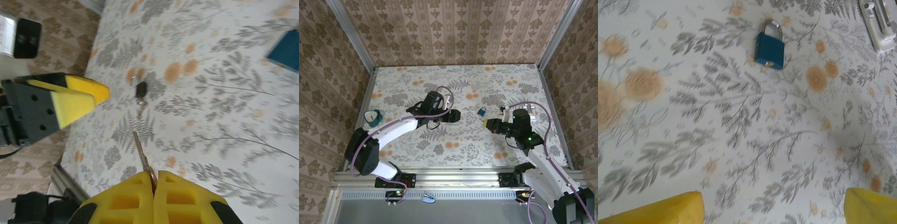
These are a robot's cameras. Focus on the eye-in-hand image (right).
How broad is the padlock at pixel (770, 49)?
3.7 centimetres
